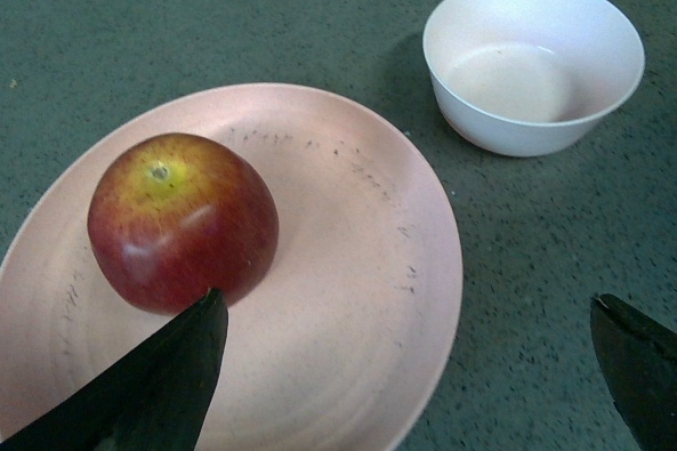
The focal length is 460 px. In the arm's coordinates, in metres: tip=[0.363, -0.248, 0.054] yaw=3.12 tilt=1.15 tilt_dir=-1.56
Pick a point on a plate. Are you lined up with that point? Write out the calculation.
Plate: pixel (338, 347)
Where the gripper would land if lowered vertically: (398, 407)
Offset right in the image: about -0.027 m
Offset up in the image: about 0.031 m
Image right, in the arm's axes = (cos(yaw), sin(yaw)) = (cos(3.12), sin(3.12)) = (-1.000, 0.022)
Image up, in the arm's axes = (-sin(yaw), cos(yaw)) = (-0.022, -1.000)
Move = offset right * image right + offset up * image up = -0.027 * (-1.000, 0.022) + 0.031 * (-0.022, -1.000) = (0.026, -0.032) m
New position = tip + move = (0.363, -0.248) + (0.026, -0.032) = (0.389, -0.280) m
Distance to move = sqrt(0.026^2 + (-0.032)^2) = 0.041 m
Lined up (within 0.02 m)? 0.041 >= 0.02, so no
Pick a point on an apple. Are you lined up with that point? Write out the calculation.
Apple: pixel (184, 219)
Where the gripper would land if lowered vertically: (398, 407)
Offset right in the image: about -0.079 m
Offset up in the image: about 0.055 m
Image right, in the arm's axes = (cos(yaw), sin(yaw)) = (cos(3.12), sin(3.12)) = (-1.000, 0.022)
Image up, in the arm's axes = (-sin(yaw), cos(yaw)) = (-0.022, -1.000)
Move = offset right * image right + offset up * image up = -0.079 * (-1.000, 0.022) + 0.055 * (-0.022, -1.000) = (0.078, -0.057) m
New position = tip + move = (0.363, -0.248) + (0.078, -0.057) = (0.441, -0.305) m
Distance to move = sqrt(0.078^2 + (-0.057)^2) = 0.097 m
Lined up (within 0.02 m)? 0.097 >= 0.02, so no
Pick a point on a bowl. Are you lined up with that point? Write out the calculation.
Bowl: pixel (533, 57)
Where the gripper would land if lowered vertically: (398, 407)
Offset right in the image: about 0.096 m
Offset up in the image: about 0.217 m
Image right, in the arm's axes = (cos(yaw), sin(yaw)) = (cos(3.12), sin(3.12)) = (-1.000, 0.022)
Image up, in the arm's axes = (-sin(yaw), cos(yaw)) = (-0.022, -1.000)
Move = offset right * image right + offset up * image up = 0.096 * (-1.000, 0.022) + 0.217 * (-0.022, -1.000) = (-0.101, -0.215) m
New position = tip + move = (0.363, -0.248) + (-0.101, -0.215) = (0.262, -0.463) m
Distance to move = sqrt((-0.101)^2 + (-0.215)^2) = 0.238 m
Lined up (within 0.02 m)? 0.238 >= 0.02, so no
